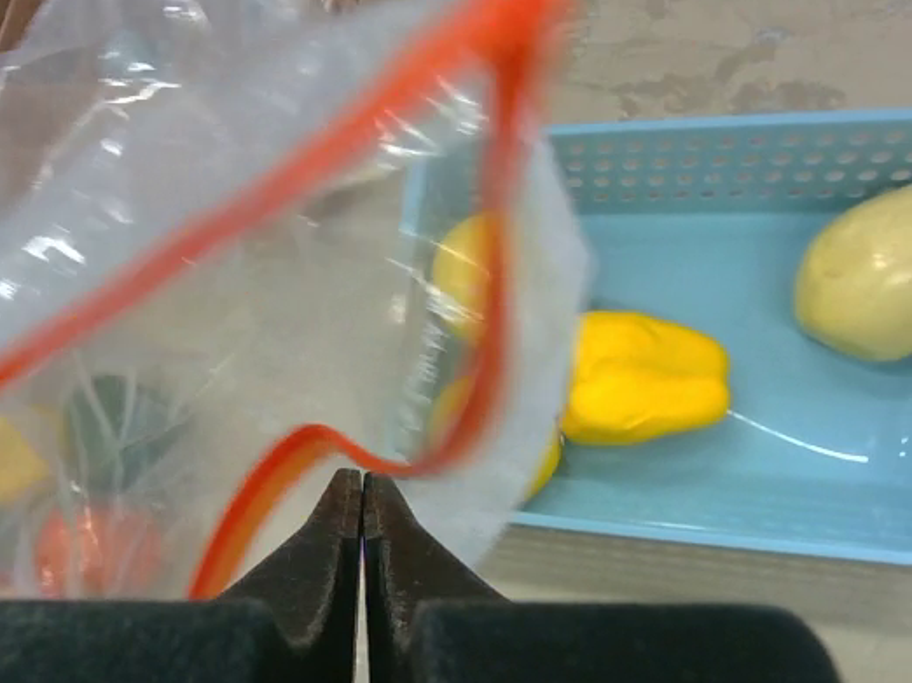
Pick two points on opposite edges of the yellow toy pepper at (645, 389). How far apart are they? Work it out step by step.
Real size: about 6.4 cm
Edge pixels: (645, 315), (645, 441)
Apparent size = 441 - 315 = 126 px
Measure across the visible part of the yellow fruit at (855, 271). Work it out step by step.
Real size: about 7.2 cm
Edge pixels: (855, 208), (855, 355)
Apparent size = 355 - 208 = 147 px
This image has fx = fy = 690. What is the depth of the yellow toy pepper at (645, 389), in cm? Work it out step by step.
Distance from the camera = focal length * real size / apparent size = 690 * 6.4 / 126 = 35.0 cm
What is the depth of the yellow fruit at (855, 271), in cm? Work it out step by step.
Distance from the camera = focal length * real size / apparent size = 690 * 7.2 / 147 = 33.8 cm
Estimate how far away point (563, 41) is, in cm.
46.2
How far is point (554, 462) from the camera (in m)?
0.37
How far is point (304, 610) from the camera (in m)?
0.08
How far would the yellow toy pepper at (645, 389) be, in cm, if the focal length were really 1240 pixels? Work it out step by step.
Distance from the camera = focal length * real size / apparent size = 1240 * 6.4 / 126 = 63.0 cm
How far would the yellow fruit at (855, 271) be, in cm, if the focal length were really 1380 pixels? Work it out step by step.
Distance from the camera = focal length * real size / apparent size = 1380 * 7.2 / 147 = 67.6 cm
